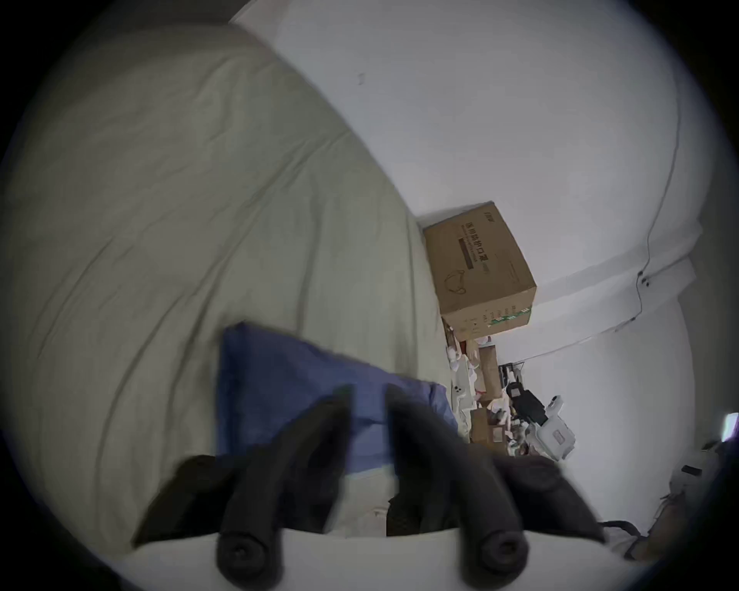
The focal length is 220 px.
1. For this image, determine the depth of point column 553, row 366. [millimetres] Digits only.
2458
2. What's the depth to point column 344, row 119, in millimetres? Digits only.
720
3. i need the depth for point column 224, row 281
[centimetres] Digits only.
18.0
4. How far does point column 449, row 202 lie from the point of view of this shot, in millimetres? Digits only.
1151
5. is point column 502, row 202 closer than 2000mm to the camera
Yes
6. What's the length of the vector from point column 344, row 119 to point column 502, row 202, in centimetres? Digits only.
101.0
